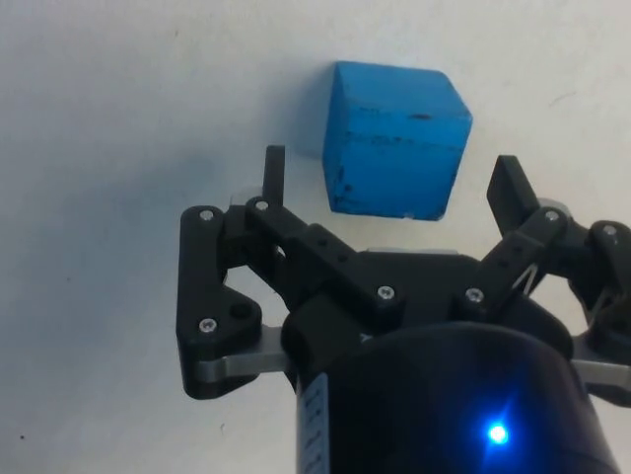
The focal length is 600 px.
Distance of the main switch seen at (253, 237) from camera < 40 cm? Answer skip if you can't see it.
skip

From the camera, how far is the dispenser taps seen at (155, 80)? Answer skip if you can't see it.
skip

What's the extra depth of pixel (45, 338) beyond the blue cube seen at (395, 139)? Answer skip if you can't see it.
Roughly 12.0 cm.

